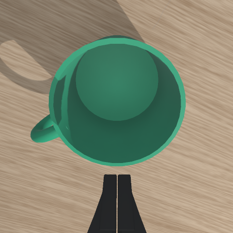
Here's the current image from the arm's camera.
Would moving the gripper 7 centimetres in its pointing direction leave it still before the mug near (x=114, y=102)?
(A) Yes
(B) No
A
